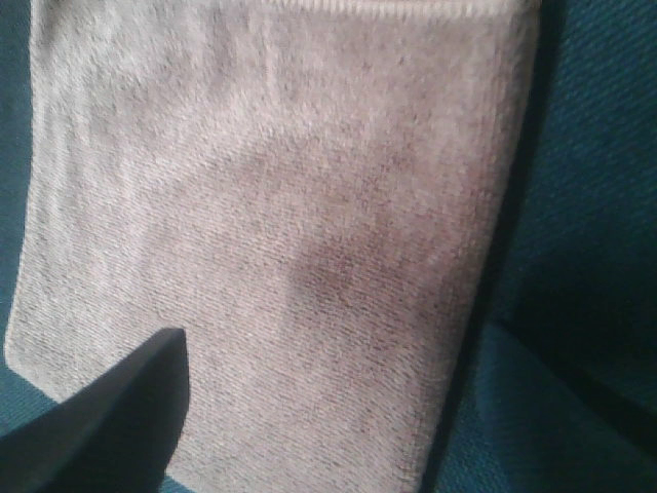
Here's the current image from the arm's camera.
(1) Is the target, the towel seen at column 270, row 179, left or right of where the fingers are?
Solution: The towel seen at column 270, row 179? left.
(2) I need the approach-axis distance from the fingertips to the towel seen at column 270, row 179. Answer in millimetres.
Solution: The towel seen at column 270, row 179 is 41 millimetres ahead.
